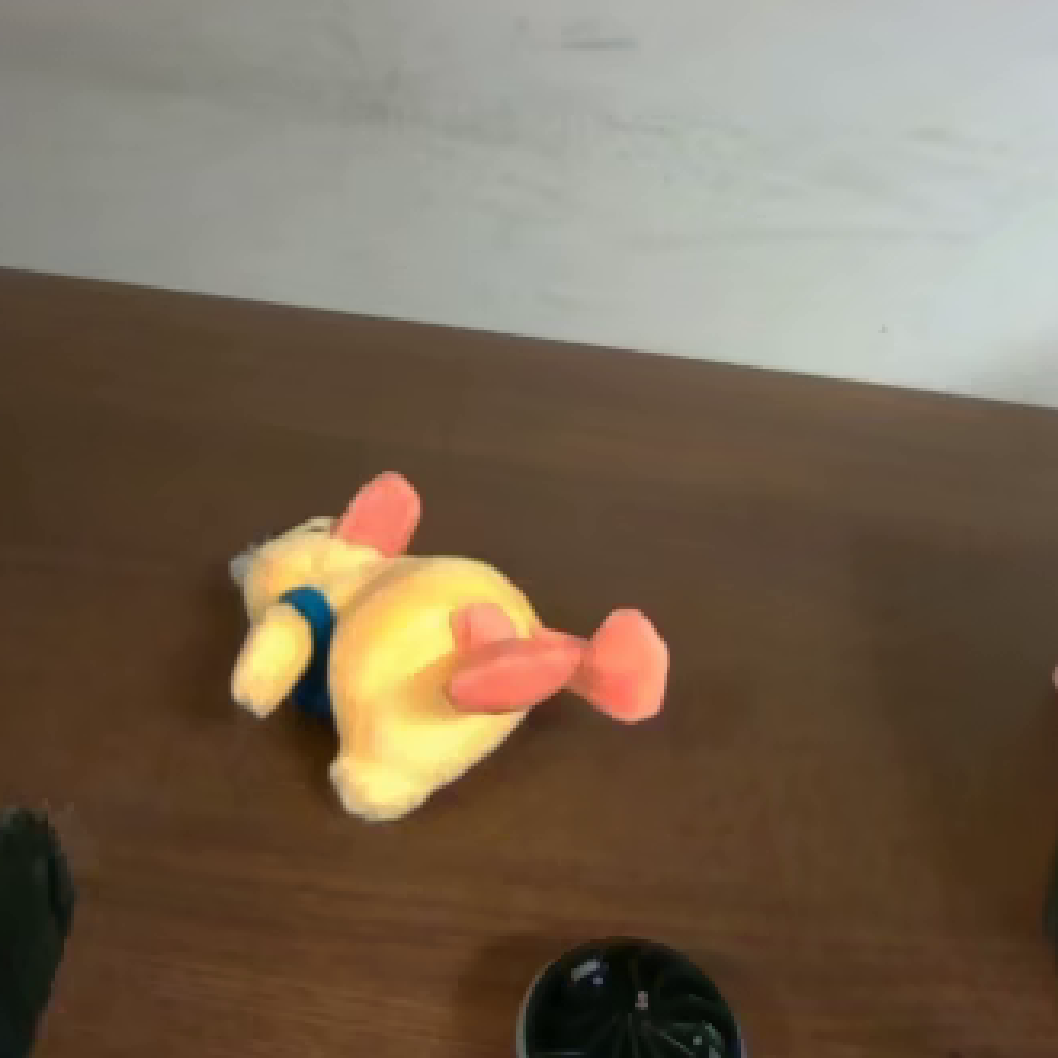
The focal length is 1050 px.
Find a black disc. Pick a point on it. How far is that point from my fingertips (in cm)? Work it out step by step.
Where the fingertips would meet: pixel (553, 859), depth ≈ 9.5 cm
Black disc: pixel (629, 1005), depth ≈ 24.2 cm
Forward = object depth − fingertip depth = 24.2 − 9.5 = 14.7 cm
Right of the fingertips ≈ 1.6 cm
Down from the fingertips ≈ 8.6 cm
Distance = √(forward² + right² + down²) = √(14.7² + 1.6² + 8.6²) = 17.1 cm
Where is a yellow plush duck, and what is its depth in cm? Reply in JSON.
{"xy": [402, 642], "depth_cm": 29.9}
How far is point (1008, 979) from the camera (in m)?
0.286
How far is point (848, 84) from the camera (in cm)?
54.6
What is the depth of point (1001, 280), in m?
0.591
